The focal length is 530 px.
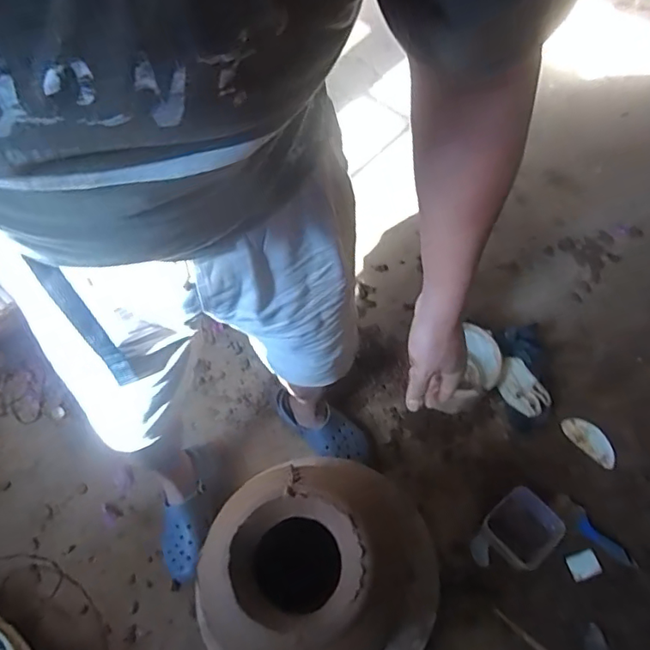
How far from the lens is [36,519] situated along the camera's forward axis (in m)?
1.191

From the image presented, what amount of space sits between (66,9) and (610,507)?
1.251m

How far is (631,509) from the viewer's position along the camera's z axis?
107.6 cm

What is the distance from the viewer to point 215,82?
0.225m

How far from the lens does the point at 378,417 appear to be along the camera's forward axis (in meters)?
1.249

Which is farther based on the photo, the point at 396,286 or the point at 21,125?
the point at 396,286

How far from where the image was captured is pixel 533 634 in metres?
1.004

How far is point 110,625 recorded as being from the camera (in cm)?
106.6

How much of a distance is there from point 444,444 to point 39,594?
940 millimetres

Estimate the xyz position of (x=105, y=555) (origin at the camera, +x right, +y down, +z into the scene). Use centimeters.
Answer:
(-47.6, 50.4, 113.4)

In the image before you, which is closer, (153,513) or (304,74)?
(304,74)

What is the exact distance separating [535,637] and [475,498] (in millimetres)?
290

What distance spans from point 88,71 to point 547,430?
3.988 ft

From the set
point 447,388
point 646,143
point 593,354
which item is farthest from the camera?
point 646,143

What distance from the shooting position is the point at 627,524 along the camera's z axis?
3.499 ft

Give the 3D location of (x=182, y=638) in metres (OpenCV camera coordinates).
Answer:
(-0.290, 0.641, 1.047)

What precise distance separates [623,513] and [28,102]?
4.081ft

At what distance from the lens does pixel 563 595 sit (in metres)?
1.042

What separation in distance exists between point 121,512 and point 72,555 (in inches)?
5.28

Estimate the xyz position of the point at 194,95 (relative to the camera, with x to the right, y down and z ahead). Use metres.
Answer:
(-0.053, -0.094, 0.228)

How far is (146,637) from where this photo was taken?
3.449ft

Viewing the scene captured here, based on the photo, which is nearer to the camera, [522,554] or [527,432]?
[522,554]

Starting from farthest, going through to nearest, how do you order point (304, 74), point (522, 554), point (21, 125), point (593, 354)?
point (593, 354), point (522, 554), point (304, 74), point (21, 125)
